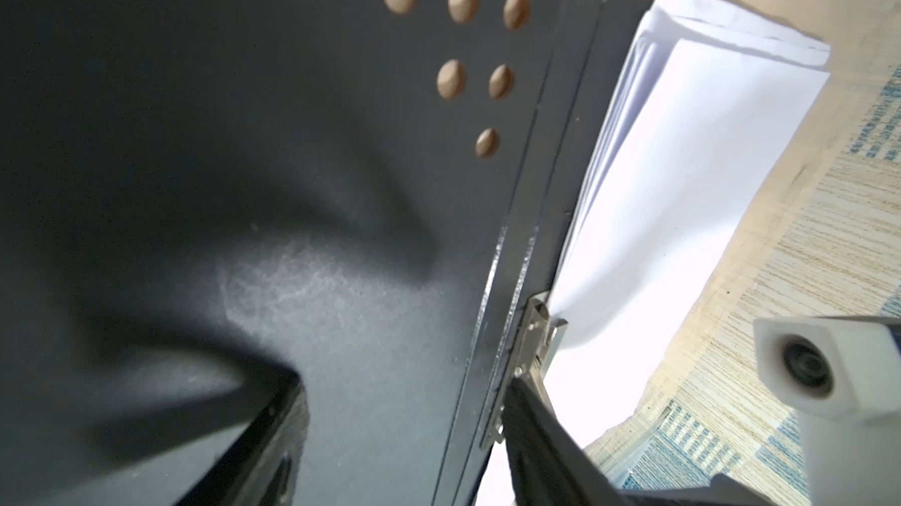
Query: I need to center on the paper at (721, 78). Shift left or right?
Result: right
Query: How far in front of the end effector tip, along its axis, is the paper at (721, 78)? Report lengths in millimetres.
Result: 61
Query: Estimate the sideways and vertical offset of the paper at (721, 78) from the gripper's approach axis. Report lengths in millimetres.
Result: 112 right, 72 up
